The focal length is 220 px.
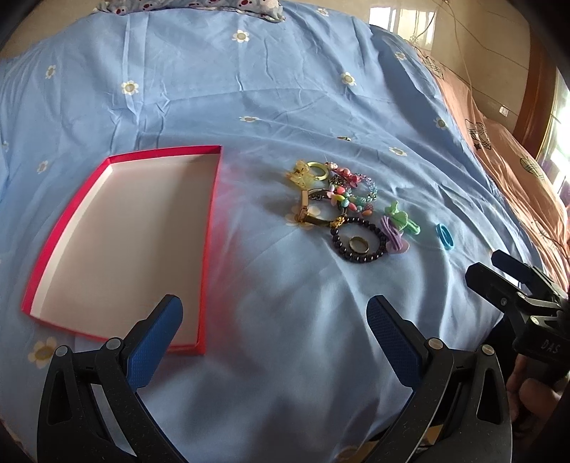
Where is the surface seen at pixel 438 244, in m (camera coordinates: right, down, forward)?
(0.196, 0.012, 0.211)

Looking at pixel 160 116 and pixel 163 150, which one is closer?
pixel 163 150

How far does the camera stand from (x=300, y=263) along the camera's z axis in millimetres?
199

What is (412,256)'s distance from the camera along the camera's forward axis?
209mm

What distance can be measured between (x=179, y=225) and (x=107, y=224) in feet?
0.352

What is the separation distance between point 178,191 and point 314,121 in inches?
13.92

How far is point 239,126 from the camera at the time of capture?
0.408 metres

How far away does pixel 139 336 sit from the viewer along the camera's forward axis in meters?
0.067

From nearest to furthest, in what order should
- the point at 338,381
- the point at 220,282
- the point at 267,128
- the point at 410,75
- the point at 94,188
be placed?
the point at 338,381
the point at 220,282
the point at 94,188
the point at 267,128
the point at 410,75

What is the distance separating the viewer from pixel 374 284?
18.3 centimetres

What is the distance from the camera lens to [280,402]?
0.376ft

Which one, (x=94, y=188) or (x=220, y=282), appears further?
(x=94, y=188)

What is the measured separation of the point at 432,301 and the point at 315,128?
0.402 m

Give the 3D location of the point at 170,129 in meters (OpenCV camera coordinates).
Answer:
(-0.225, -0.226, 0.399)

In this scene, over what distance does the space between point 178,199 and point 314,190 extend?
0.174m

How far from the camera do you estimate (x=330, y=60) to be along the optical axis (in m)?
0.476

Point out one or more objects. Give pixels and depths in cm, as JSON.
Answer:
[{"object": "wrinkled blue cotton bedsheet", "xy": [249, 88], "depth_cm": 47.1}, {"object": "shallow rectangular red cardboard tray", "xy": [121, 242], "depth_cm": 20.7}]

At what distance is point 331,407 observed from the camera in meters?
0.113
